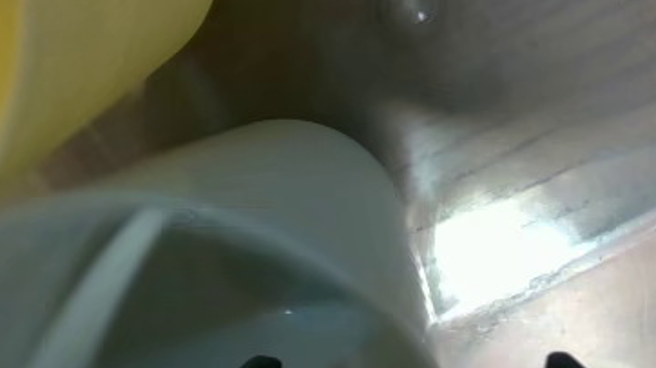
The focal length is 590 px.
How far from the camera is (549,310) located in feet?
0.511

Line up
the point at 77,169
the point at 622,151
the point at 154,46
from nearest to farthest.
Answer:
the point at 154,46
the point at 622,151
the point at 77,169

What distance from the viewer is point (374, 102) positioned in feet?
0.469

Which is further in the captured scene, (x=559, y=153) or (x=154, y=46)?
(x=559, y=153)

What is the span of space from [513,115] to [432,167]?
24 millimetres

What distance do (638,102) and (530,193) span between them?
3.4cm

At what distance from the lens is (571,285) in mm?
152

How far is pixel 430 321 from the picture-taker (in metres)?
0.161

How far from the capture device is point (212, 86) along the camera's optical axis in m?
0.147

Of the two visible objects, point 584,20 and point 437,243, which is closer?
point 584,20

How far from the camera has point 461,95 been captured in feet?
0.457

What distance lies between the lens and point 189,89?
0.486 ft

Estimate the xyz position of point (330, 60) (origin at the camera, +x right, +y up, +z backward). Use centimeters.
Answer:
(0.1, 2.9, -14.1)

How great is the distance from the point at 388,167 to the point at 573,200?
0.048m

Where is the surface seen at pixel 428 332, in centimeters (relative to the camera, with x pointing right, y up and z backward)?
(2.8, -4.2, -16.3)

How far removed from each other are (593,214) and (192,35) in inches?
4.27

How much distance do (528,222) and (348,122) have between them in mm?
53

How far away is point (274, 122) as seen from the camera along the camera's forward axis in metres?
0.145

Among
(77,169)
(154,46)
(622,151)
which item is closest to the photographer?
(154,46)

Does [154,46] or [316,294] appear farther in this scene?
[316,294]

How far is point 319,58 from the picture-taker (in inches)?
5.55

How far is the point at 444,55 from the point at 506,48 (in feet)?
0.048

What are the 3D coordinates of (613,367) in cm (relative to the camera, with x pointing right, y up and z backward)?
(8.1, -5.2, -15.9)
